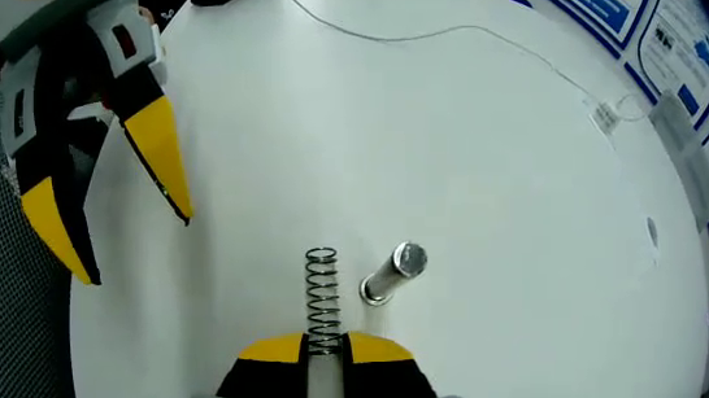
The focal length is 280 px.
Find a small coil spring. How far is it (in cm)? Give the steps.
Position in the image: (320, 259)
Opposite edges: (306, 302), (338, 300)
Size in the image = √((338 - 306)² + (302 - 300)²) = 32 px
Real size ≈ 1.5 cm
Distance from the camera = focal length · real size / size in the image = 280 · 1.5 / 32 = 13.1 cm
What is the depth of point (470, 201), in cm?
15.8
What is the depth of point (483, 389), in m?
0.104
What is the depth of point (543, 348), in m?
0.112
